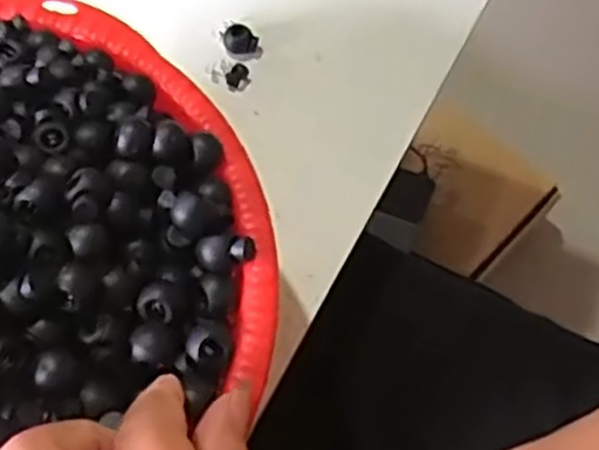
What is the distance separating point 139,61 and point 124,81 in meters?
0.01

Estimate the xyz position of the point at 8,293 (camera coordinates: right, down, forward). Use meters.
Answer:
(-0.088, 0.021, 0.242)

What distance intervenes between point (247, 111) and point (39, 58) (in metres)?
0.13

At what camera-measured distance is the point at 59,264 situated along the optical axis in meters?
0.25

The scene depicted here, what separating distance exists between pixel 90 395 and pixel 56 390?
1.1 cm

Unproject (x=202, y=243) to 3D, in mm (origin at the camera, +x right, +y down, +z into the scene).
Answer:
(-32, 6, 267)

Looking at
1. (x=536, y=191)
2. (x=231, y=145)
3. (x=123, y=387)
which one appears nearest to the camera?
(x=123, y=387)

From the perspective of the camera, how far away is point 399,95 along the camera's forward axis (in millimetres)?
415

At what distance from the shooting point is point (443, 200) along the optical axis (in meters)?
0.88

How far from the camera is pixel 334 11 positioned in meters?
0.76

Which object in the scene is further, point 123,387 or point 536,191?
point 536,191

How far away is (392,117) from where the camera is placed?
0.41 metres

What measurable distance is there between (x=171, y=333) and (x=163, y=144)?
6.4cm

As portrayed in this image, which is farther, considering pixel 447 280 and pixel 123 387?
pixel 447 280

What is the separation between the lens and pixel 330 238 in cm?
37.8

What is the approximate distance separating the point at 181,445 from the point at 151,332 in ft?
0.21

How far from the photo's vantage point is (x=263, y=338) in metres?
0.26

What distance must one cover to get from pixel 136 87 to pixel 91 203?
0.208ft

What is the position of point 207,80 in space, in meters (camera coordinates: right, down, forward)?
(-0.047, -0.074, 0.407)

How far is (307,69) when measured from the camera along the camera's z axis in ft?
1.36

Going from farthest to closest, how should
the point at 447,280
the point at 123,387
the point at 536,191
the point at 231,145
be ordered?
the point at 536,191 > the point at 447,280 > the point at 231,145 > the point at 123,387

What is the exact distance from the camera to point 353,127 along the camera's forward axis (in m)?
0.40
